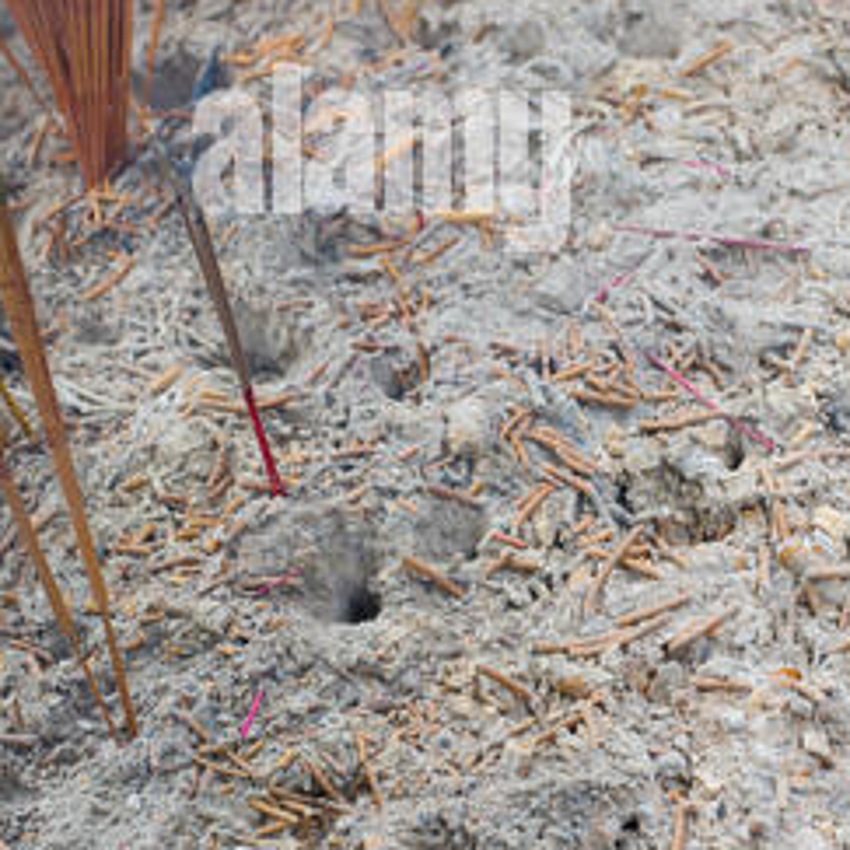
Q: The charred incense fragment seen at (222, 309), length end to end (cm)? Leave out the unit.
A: 11.1
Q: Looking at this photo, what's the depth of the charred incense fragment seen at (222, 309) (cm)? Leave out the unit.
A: 69.1
